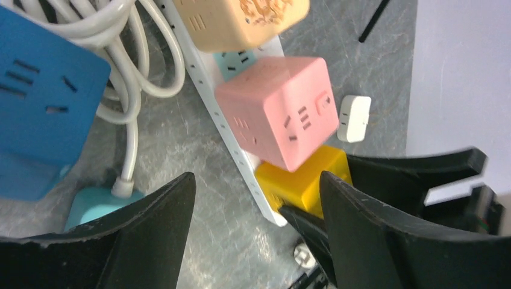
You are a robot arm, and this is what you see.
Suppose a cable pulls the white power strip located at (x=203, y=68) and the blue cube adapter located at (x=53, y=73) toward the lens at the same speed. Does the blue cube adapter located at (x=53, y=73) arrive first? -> yes
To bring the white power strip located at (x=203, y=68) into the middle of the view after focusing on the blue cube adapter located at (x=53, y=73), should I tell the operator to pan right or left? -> right
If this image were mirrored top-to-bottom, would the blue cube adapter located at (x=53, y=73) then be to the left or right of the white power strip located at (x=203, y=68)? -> left
